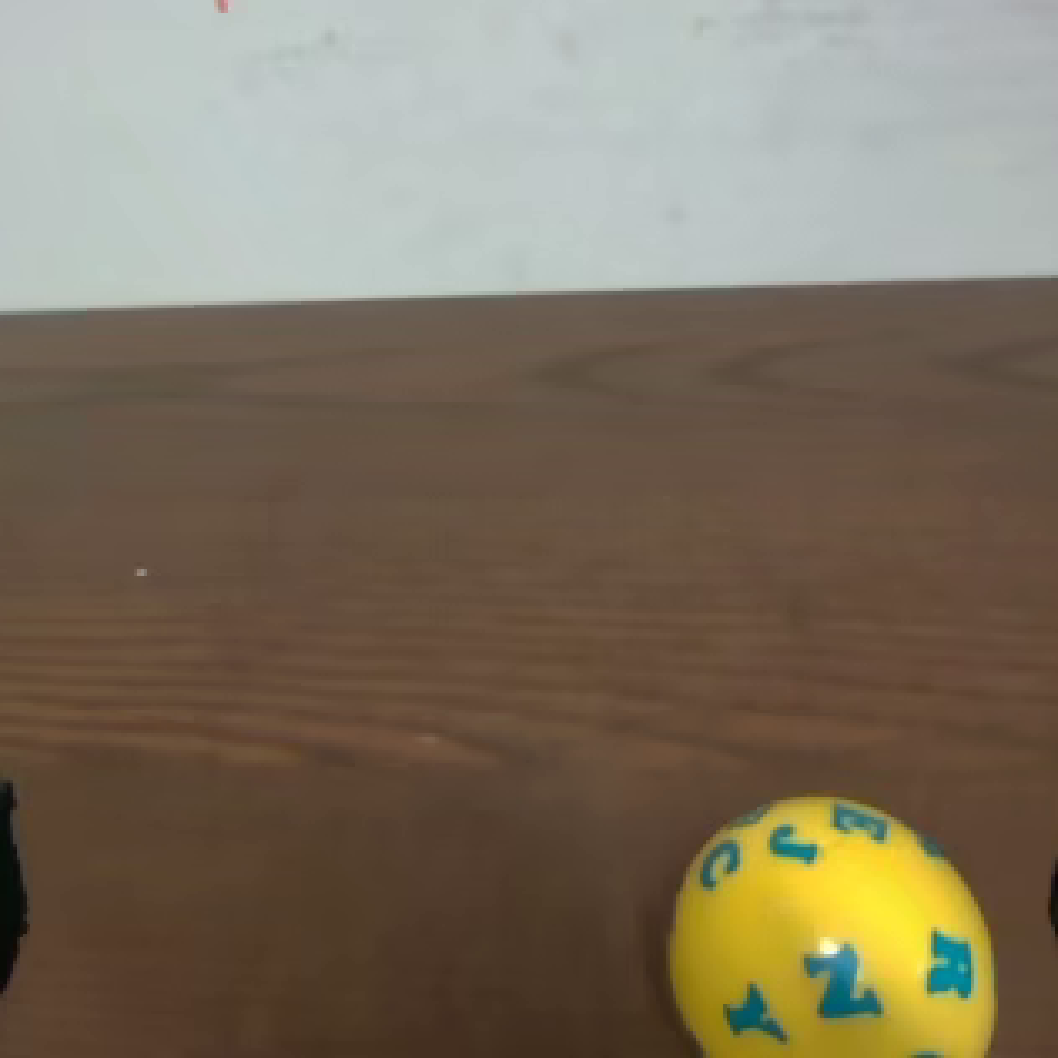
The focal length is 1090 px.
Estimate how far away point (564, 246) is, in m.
0.587
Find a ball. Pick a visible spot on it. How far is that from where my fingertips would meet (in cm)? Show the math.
Where the fingertips would meet: pixel (512, 843), depth ≈ 9.5 cm
Ball: pixel (832, 942), depth ≈ 20.0 cm
Forward = object depth - fingertip depth = 20.0 - 9.5 = 10.5 cm
Right of the fingertips ≈ 5.8 cm
Down from the fingertips ≈ 5.6 cm
Straight-line distance = sqrt(forward^2 + right^2 + down^2) = sqrt(10.5^2 + 5.8^2 + 5.6^2) = 13.2 cm
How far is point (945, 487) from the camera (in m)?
0.427
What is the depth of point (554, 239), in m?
0.585
